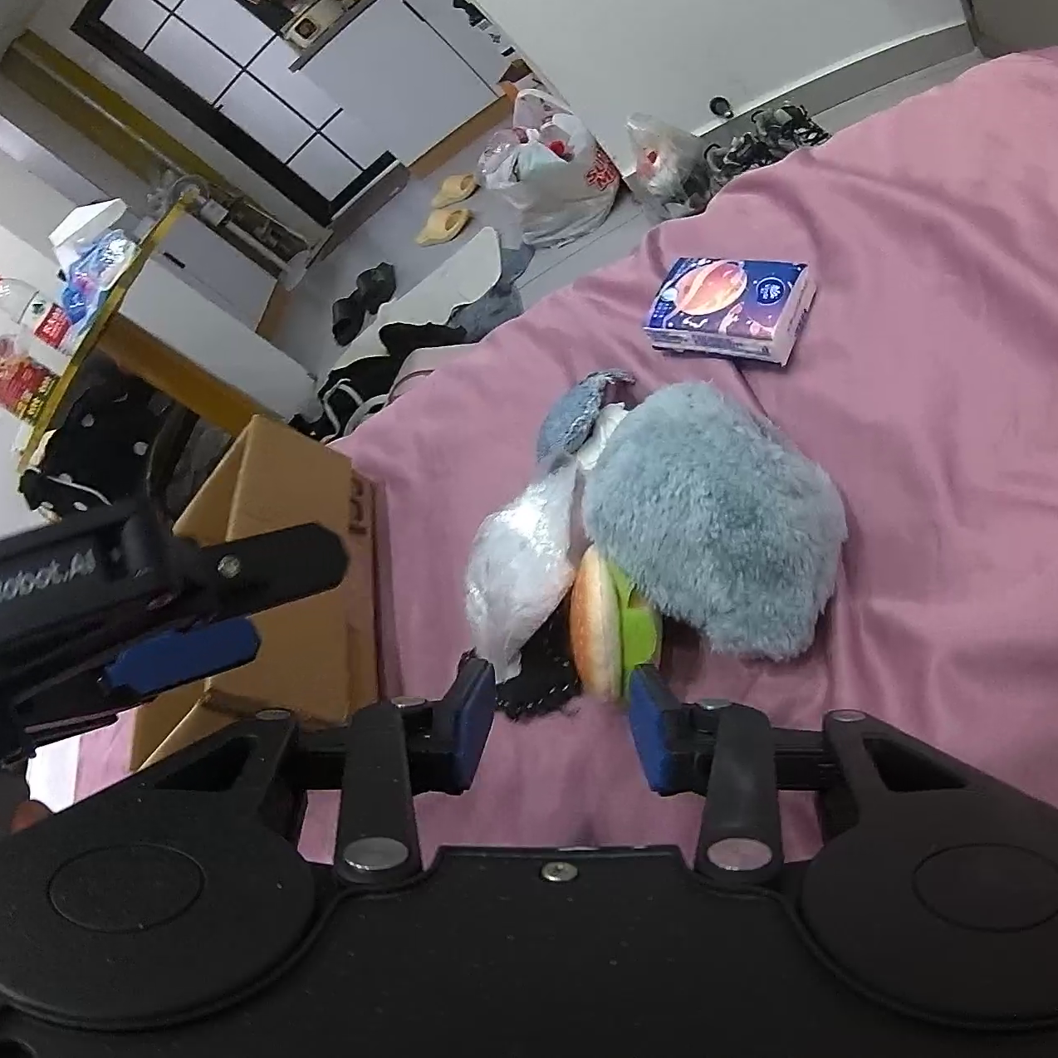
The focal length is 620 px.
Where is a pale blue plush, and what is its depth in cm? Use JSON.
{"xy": [718, 520], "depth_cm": 16.4}
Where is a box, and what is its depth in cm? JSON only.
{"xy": [714, 306], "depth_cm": 25.1}
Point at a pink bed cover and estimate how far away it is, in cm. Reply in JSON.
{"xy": [996, 377], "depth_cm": 17.5}
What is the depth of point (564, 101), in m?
1.008
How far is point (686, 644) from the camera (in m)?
0.216
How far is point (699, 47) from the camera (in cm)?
87.5
